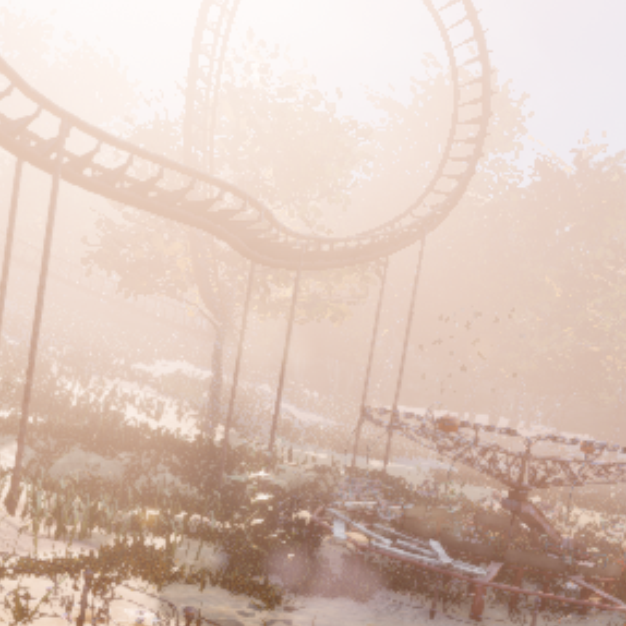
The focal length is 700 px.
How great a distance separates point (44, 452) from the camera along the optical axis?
25.0 metres

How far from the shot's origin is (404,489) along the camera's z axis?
30701 mm

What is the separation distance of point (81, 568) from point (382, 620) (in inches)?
242

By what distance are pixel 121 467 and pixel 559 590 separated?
15.6 m

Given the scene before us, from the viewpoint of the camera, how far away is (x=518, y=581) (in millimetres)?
16644

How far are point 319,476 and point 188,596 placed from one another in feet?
60.8

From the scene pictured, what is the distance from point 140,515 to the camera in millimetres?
18671

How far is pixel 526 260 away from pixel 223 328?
45.4 meters

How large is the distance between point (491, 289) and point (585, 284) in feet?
31.2

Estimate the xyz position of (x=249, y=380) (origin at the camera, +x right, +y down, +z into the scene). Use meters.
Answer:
(-6.25, 7.00, 67.96)

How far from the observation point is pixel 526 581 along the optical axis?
717 inches

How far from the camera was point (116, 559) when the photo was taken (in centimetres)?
1341

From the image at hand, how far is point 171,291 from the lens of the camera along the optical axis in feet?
128

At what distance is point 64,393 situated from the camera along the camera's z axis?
34.7 meters

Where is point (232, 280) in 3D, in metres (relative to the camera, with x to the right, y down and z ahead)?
(-4.33, -1.42, 37.91)

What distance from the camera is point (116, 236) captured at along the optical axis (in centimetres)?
4078

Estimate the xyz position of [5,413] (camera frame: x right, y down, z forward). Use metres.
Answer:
(-13.83, 4.63, 30.62)

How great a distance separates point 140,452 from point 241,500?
424cm
